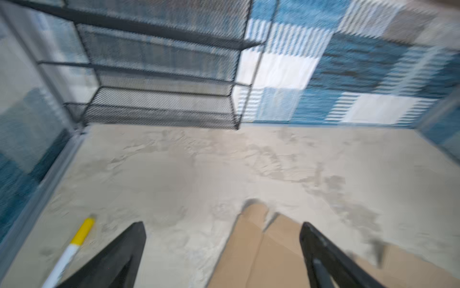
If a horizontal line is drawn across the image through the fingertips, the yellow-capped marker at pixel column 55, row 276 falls below it.
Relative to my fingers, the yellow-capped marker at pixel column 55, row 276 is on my left.
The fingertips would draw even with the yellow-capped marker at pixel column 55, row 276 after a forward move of 5.2 centimetres.
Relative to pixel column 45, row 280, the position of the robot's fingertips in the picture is higher.
